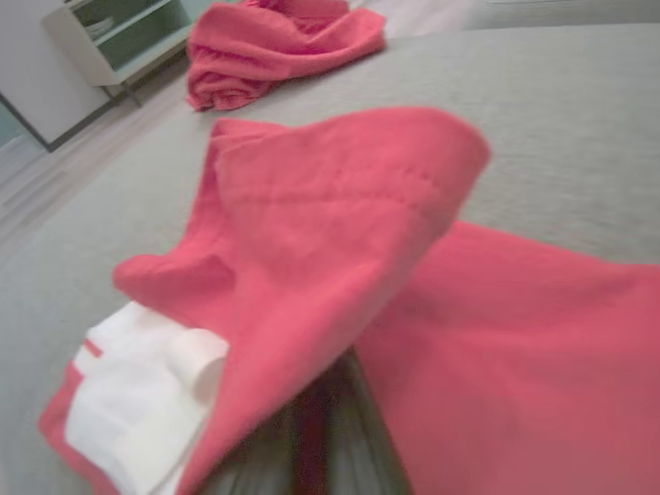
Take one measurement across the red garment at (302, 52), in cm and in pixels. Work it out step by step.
Physical span: about 16.7 cm
Edges: (189, 56), (377, 50)
Span in the image = sqrt((377 - 189)^2 + (56 - 50)^2) = 188 px
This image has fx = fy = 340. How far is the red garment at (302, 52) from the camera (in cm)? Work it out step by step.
Distance from the camera = focal length * physical span / span in the image = 340 * 16.7 / 188 = 30.2 cm
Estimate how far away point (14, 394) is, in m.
0.21
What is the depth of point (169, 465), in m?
0.11
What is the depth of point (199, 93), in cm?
31.4
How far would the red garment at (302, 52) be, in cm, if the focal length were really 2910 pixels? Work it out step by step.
Distance from the camera = focal length * physical span / span in the image = 2910 * 16.7 / 188 = 258.5 cm
